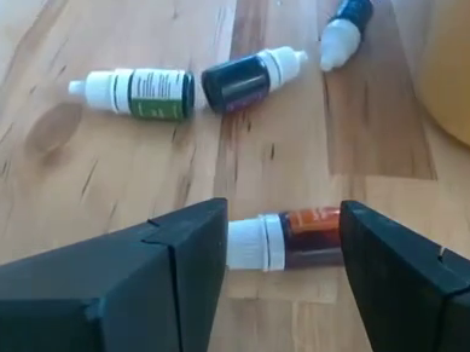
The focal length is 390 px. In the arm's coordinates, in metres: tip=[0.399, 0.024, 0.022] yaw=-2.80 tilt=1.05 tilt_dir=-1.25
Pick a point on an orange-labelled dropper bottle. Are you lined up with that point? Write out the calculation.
Orange-labelled dropper bottle: pixel (283, 236)
Spot straight below the gripper: (283, 239)
Gap right in the picture ≈ -0.001 m
Gap up in the picture ≈ 0.001 m
Picture right, in the arm's axes = (cos(yaw), sin(yaw)) = (cos(-2.80), sin(-2.80)) = (-0.942, -0.335)
Picture up, in the arm's axes = (-sin(yaw), cos(yaw)) = (0.335, -0.942)
Move = gap right * picture right + gap up * picture up = -0.001 * (-0.942, -0.335) + 0.001 * (0.335, -0.942) = (0.001, -0.001) m
New position = tip + move = (0.399, 0.024) + (0.001, -0.001) = (0.400, 0.023) m
Distance to move = sqrt(0.001^2 + (-0.001)^2) = 0.001 m
Lined up (within 0.02 m)? 0.001 < 0.02, so yes
